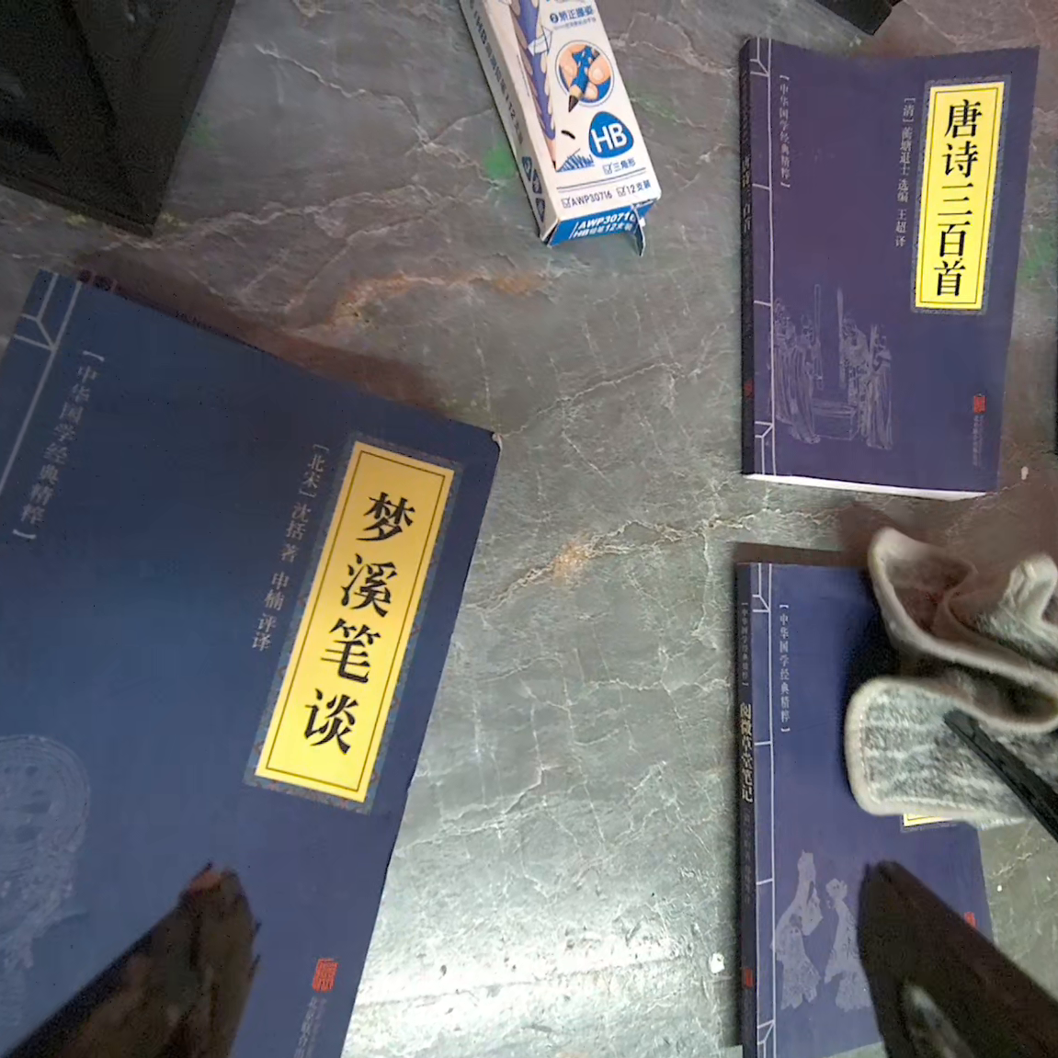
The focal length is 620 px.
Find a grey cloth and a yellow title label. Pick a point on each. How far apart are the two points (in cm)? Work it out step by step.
Grey cloth: at (1000, 637), depth ~ 24.7 cm
Yellow title label: at (338, 687), depth ~ 17.5 cm
Difference in the image plane ~ 23.9 cm
Depth difference = 24.7 - 17.5 = 7.2 cm
Distance = sqrt(difference in the image plane**2 + depth difference**2) = sqrt(23.9**2 + 7.2**2) = 25.0 cm
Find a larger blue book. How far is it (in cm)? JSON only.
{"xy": [811, 633], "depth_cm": 26.4}
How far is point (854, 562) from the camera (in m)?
0.288
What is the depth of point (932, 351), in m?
0.289
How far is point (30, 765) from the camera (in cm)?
15.5
